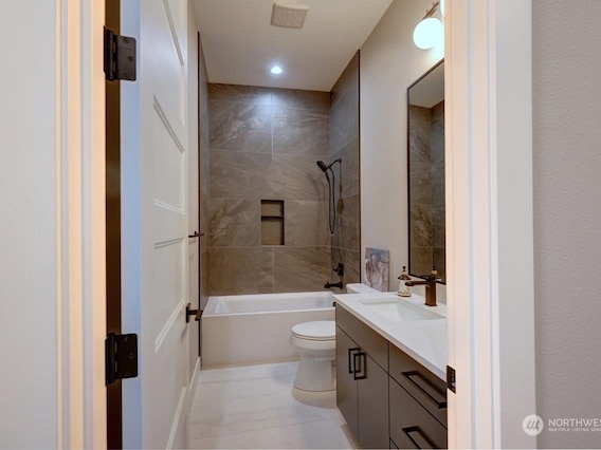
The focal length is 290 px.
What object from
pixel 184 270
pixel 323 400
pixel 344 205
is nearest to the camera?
pixel 184 270

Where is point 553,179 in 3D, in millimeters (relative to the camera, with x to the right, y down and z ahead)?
(543, -99, 657)

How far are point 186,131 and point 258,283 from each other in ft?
7.91

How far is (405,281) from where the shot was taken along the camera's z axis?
6.15 feet

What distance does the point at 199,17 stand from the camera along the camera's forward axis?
2303 millimetres

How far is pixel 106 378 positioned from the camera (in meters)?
0.56

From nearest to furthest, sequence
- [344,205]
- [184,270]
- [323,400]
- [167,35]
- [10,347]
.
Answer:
[10,347]
[167,35]
[184,270]
[323,400]
[344,205]

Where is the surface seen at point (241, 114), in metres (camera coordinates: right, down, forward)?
(-0.68, -1.27, 3.35)

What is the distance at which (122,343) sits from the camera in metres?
0.59

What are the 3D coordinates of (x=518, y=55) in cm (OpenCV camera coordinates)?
(43, -34, 61)

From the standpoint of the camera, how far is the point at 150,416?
67 cm

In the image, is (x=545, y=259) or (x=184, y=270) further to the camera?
(x=184, y=270)

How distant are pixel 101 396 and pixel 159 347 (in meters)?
0.23

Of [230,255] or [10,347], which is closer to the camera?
[10,347]

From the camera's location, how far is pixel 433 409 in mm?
975

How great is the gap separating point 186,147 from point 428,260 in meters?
1.49

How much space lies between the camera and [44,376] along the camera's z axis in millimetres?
429

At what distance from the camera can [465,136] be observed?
25.4 inches

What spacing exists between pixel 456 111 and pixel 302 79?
2976mm

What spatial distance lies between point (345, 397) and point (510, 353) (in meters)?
1.44

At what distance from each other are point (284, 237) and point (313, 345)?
159 cm

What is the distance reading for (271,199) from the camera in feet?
11.4
